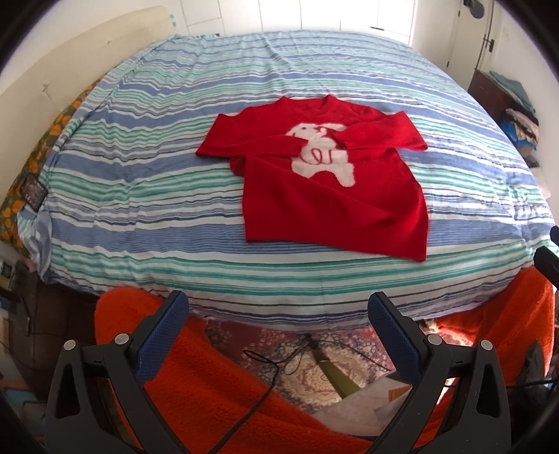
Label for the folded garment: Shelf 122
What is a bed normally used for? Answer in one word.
Sleeping
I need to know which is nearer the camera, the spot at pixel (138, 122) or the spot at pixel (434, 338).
The spot at pixel (434, 338) is nearer.
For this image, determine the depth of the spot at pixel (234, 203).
It's roughly 352 mm from the lens.
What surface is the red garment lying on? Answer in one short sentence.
It is lying on a bed with a striped cover.
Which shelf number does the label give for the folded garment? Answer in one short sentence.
The label says shelf 122.
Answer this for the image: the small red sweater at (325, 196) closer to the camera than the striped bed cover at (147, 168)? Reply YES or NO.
YES
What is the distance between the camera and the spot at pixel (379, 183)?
Close to 346 mm.
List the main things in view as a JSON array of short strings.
["red garment", "striped bed cover", "bed", "black gripper fingers", "orange-red fabric", "black cable"]
